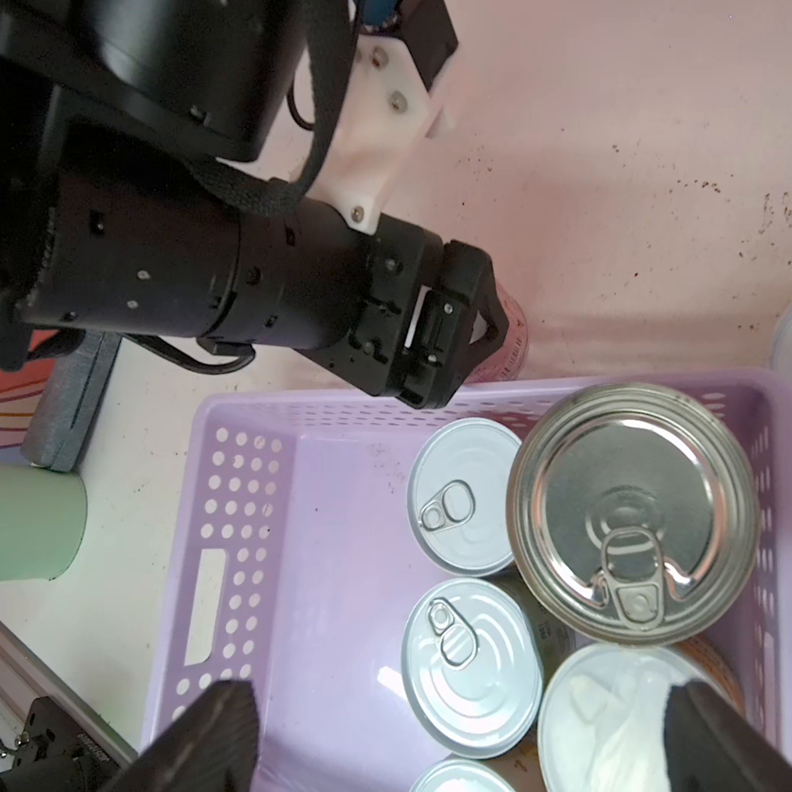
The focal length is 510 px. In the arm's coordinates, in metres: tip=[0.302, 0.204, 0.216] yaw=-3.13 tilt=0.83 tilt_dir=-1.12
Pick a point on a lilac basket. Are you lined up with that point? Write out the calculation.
Lilac basket: pixel (303, 571)
Where the gripper would land if lowered straight down: (591, 643)
Offset right in the picture ≈ -0.237 m
Offset up in the picture ≈ 0.022 m
Picture right, in the arm's axes = (cos(yaw), sin(yaw)) = (cos(-3.13), sin(-3.13)) = (-1.000, -0.012)
Picture up, in the arm's axes = (-sin(yaw), cos(yaw)) = (0.012, -1.000)
Move = offset right · picture right + offset up · picture up = -0.237 · (-1.000, -0.012) + 0.022 · (0.012, -1.000) = (0.237, -0.019) m
Goal = tip + move = (0.302, 0.204) + (0.237, -0.019) = (0.539, 0.185) m
Length of the move = √(0.237² + (-0.019)²) = 0.238 m
Lined up (within 0.02 m)? 0.238 ≥ 0.02, so no
